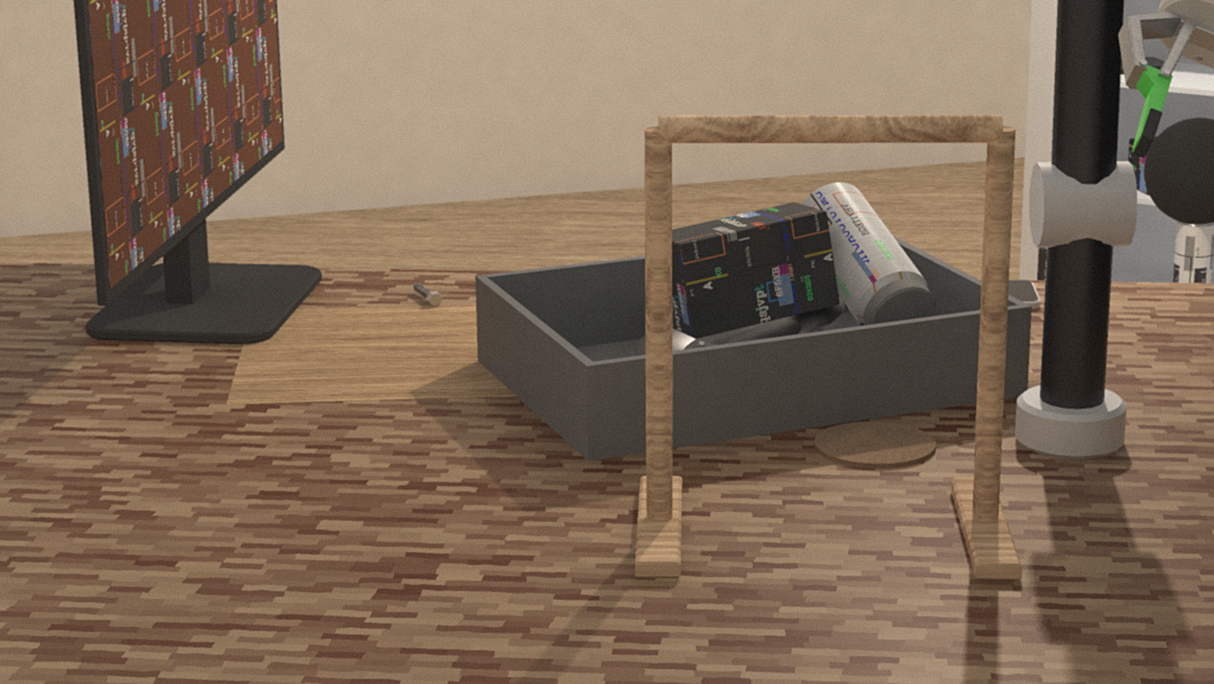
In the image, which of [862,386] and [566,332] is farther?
[566,332]

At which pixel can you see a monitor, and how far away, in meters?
(178, 162), 2.046 meters

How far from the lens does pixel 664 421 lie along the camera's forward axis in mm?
1603

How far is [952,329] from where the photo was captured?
185.8 cm

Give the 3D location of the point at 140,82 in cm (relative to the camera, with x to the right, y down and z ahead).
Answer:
(-38.4, -21.3, 193.9)

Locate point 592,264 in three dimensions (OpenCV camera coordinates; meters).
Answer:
(-0.012, -0.066, 2.009)

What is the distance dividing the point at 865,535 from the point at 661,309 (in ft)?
0.711

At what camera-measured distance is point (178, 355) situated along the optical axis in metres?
2.025

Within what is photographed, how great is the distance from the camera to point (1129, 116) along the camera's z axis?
3.492m

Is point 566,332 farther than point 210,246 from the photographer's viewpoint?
No

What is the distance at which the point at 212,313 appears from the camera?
82.86 inches

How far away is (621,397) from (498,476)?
0.363 ft

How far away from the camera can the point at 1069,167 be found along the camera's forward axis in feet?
5.633

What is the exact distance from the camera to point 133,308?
212.2 cm

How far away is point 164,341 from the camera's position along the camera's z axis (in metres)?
2.060

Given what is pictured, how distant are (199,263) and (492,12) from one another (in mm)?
3173

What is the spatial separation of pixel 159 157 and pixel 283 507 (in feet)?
1.432

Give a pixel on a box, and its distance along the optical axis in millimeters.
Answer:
(752, 269), 1902 millimeters

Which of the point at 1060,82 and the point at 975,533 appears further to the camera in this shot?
the point at 1060,82
